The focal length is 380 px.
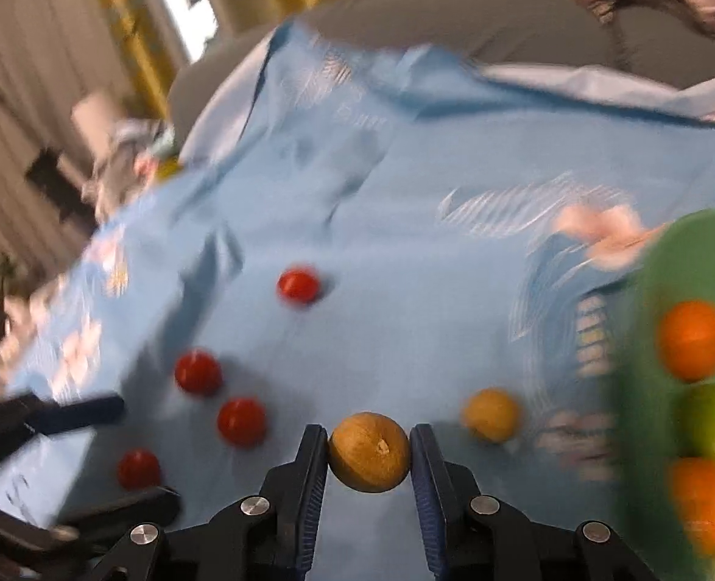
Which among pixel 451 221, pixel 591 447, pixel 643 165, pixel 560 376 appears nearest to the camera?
pixel 591 447

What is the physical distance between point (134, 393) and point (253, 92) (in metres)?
0.492

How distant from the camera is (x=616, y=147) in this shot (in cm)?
30.4

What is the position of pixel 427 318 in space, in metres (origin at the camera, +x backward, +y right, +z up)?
(-0.222, 0.042, -0.016)

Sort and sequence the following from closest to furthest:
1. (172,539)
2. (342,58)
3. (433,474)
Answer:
(172,539)
(433,474)
(342,58)

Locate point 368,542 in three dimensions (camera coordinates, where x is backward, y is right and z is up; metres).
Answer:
(-0.136, 0.004, -0.108)

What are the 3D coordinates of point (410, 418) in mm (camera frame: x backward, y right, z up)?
(-178, 27, -63)

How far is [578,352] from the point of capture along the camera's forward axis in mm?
147

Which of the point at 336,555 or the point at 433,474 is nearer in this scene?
the point at 433,474

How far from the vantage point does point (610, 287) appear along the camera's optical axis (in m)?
0.159

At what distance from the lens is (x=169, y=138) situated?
2.163 ft

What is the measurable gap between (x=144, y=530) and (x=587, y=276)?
0.205m

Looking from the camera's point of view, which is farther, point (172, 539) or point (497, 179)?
point (497, 179)

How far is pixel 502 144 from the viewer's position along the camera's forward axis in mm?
360

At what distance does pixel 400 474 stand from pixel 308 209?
237 mm

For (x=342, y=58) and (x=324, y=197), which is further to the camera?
(x=342, y=58)

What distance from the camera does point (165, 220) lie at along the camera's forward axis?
42.1 centimetres

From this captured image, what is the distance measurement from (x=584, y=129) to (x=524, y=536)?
44.2 centimetres

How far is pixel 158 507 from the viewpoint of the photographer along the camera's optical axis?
0.104m

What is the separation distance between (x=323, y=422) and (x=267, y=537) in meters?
0.124

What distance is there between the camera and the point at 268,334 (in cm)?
24.9

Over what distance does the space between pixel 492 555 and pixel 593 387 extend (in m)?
0.102

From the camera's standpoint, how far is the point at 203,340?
0.865ft
